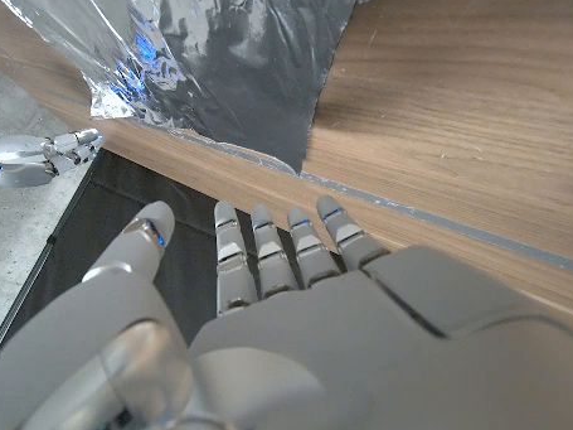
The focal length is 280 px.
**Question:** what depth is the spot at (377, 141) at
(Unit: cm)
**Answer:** 25.3 cm

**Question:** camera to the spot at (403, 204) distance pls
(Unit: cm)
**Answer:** 31.9 cm

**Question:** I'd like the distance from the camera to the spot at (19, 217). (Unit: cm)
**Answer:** 75.6 cm

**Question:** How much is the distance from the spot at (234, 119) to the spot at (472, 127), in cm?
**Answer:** 21.1 cm

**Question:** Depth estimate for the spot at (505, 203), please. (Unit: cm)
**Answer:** 25.2 cm

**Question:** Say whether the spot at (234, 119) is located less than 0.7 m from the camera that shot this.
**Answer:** yes

